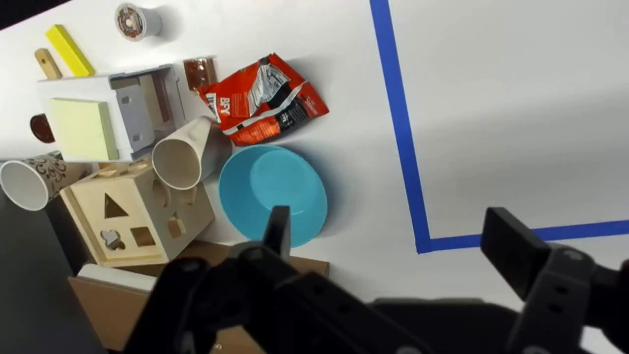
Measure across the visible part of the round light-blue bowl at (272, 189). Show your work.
True size ≈ 17.7 cm
Edge pixels: (218, 184), (328, 204)
Size in the image = √((328 - 218)² + (204 - 184)²) = 112 px
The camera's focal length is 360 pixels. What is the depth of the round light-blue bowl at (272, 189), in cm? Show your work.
Distance = focal length · true size / size in the image = 360 · 17.7 / 112 = 56.9 cm
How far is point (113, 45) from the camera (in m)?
0.579
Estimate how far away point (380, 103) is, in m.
0.521
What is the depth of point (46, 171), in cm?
58.6
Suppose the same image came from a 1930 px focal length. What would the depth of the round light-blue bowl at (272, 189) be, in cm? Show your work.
Distance = focal length · true size / size in the image = 1930 · 17.7 / 112 = 305.0 cm
